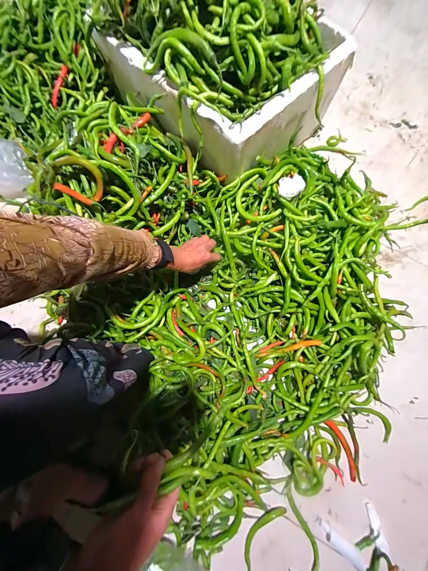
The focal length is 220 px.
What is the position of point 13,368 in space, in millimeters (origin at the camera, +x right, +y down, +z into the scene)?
(-183, 76, 199)

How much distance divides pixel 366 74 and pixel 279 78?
68.1 cm

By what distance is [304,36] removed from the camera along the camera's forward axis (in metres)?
0.51

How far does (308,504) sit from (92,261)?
0.76 m

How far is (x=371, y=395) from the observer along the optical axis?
0.58 m

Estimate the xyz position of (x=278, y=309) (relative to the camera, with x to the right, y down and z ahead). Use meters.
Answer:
(0.172, 0.064, 0.580)

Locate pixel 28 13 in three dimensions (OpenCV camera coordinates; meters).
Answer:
(-0.543, -0.797, 0.636)

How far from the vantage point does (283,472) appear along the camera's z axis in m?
0.56

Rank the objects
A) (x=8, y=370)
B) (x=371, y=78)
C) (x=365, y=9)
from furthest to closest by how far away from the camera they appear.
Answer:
1. (x=365, y=9)
2. (x=371, y=78)
3. (x=8, y=370)

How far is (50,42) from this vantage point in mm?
661

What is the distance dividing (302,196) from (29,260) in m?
0.59

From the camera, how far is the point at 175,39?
464 mm

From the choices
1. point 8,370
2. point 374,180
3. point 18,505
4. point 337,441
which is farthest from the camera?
point 374,180

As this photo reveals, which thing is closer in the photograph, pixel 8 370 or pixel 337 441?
pixel 8 370

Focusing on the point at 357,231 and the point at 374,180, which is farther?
the point at 374,180

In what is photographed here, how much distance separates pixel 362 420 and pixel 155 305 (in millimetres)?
625

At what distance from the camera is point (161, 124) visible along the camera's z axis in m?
0.63

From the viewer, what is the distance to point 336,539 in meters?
0.51

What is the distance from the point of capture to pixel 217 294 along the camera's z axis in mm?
628

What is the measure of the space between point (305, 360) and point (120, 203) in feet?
2.10

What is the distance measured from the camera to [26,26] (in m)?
0.66

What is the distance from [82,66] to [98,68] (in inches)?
2.13

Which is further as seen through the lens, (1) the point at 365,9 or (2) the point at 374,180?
(1) the point at 365,9
